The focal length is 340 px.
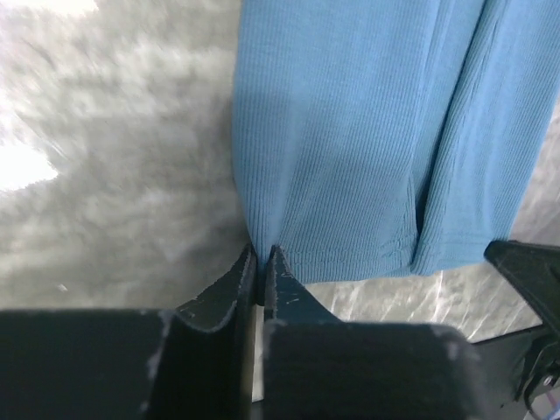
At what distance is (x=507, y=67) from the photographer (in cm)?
17.6

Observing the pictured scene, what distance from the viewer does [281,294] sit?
9.1 centimetres

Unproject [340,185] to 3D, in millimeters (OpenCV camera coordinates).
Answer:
(28, -12, 154)

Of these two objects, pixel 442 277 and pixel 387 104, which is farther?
pixel 442 277

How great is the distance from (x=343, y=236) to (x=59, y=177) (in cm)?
11.7

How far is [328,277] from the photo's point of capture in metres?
0.167

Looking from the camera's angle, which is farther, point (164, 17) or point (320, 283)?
point (320, 283)

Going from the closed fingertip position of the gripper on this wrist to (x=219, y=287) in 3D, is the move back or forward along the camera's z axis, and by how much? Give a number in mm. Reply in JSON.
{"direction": "back", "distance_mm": 54}

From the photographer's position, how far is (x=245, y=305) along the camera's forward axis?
8.3 centimetres

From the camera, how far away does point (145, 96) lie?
0.114 meters

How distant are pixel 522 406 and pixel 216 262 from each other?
394 millimetres

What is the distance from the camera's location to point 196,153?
12.8 centimetres

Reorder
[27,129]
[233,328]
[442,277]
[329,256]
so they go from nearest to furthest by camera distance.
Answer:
[233,328], [27,129], [329,256], [442,277]

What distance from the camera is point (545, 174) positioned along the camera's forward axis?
0.235m

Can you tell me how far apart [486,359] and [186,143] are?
0.304 meters

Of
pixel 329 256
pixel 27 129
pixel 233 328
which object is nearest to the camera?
pixel 233 328

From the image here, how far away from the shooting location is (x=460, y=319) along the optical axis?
0.251 meters

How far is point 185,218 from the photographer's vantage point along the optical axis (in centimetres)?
13.5

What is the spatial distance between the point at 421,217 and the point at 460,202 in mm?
29

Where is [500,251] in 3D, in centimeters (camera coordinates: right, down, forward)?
(14.1, 2.5, 21.5)

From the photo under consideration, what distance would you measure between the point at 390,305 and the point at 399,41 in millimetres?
147

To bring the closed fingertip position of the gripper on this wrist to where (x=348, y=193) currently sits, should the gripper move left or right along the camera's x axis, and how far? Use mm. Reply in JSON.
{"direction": "right", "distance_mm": 38}

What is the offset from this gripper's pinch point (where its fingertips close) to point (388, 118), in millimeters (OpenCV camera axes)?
(54, -59, 1)

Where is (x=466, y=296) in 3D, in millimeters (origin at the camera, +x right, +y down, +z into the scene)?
(135, 60, 244)

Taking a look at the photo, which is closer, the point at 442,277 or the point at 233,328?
the point at 233,328

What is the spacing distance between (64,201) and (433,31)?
0.163 metres

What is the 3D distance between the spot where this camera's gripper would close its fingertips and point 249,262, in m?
0.029
